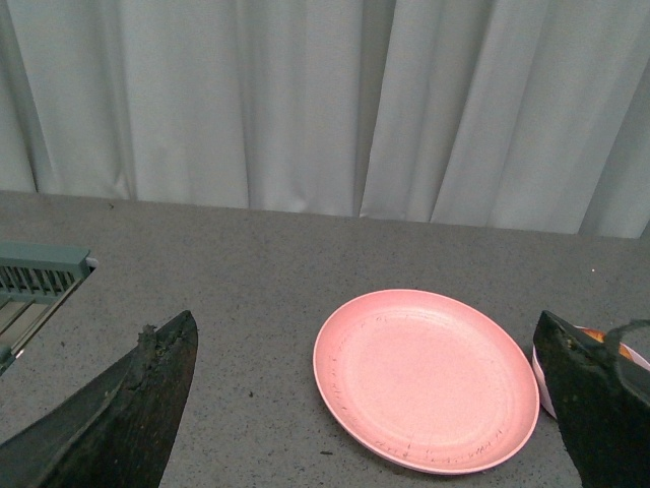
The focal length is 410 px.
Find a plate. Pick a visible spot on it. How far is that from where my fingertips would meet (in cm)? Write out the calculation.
Where the fingertips would meet: pixel (365, 323), depth ≈ 10.2 cm
Plate: pixel (420, 376), depth ≈ 42.6 cm
Forward = object depth − fingertip depth = 42.6 − 10.2 = 32.4 cm
Right of the fingertips ≈ 9.1 cm
Down from the fingertips ≈ 11.5 cm
Total distance = √(forward² + right² + down²) = √(32.4² + 9.1² + 11.5²) = 35.6 cm
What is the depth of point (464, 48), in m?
0.574
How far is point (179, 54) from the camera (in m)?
0.590
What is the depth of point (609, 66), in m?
0.564
